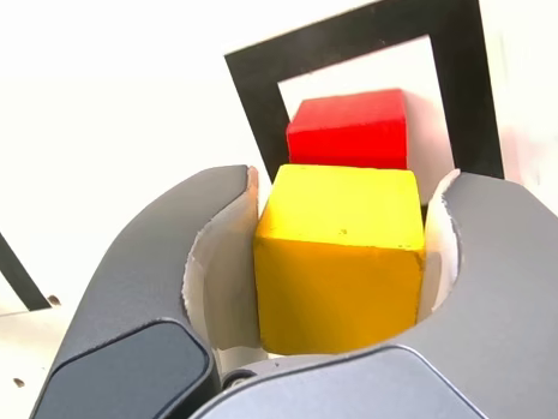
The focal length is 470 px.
The distance from the camera to the spot at [467, 315] is 6.7 cm.
The distance separating the spot at [377, 162] and the spot at [467, 315] is roughly 9.8 cm.
The real-world distance between the spot at [501, 259] and the spot at [271, 45] is approximately 14.1 cm.
The z-distance from the camera to the spot at [377, 162] is 16.0 cm.
How much farther the spot at [271, 45] is than the spot at [501, 259] from the camera: 11.4 cm.
The distance of the spot at [496, 346] from the spot at [402, 61] is about 14.5 cm.
Measured from the camera, the spot at [288, 65] is 19.3 cm away.
